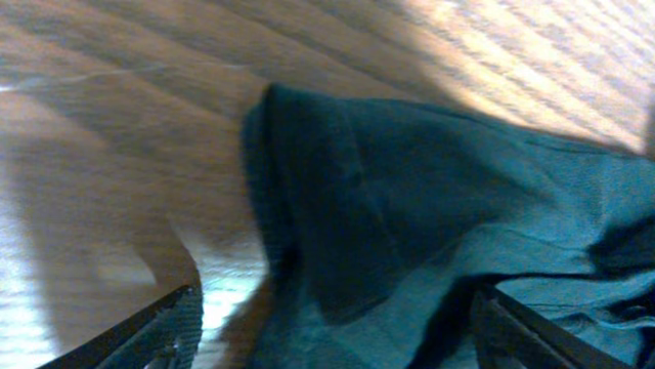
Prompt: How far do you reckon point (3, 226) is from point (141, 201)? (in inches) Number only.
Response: 1.2

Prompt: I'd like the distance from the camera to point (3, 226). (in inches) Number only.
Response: 3.1

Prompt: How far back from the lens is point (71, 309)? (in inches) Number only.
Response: 3.4

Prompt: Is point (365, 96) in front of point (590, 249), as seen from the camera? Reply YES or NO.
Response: YES

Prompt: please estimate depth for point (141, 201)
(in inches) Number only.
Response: 3.5

